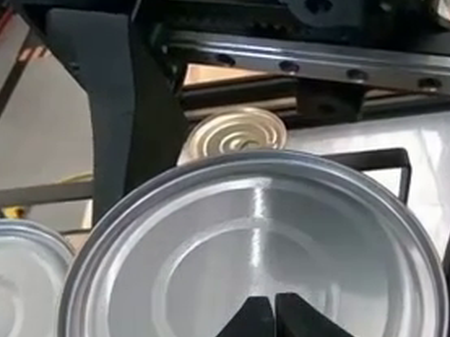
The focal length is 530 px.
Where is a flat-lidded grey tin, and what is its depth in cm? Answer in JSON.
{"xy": [259, 222], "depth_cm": 13.1}
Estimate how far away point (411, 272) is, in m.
0.123
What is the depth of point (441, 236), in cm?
35.1
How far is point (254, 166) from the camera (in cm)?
13.3
